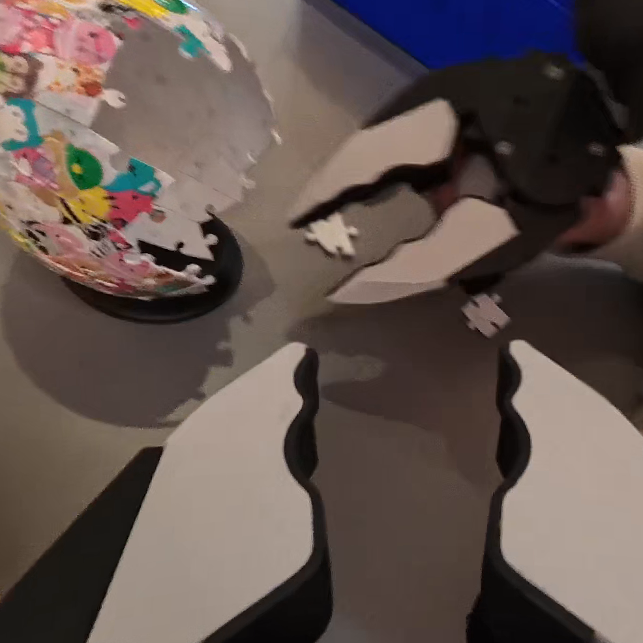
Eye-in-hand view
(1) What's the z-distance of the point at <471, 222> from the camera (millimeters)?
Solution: The camera is 243 millimeters from the point at <471, 222>.
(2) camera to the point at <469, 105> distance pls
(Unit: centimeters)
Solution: Estimated at 25.2 centimeters.
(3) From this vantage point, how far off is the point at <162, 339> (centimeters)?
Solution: Somewhere near 28.8 centimeters.
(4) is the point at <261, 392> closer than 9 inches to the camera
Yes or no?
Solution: yes
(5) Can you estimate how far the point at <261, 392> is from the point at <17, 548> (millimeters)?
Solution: About 173 millimeters.
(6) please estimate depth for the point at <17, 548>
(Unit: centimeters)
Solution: Estimated at 22.1 centimeters.
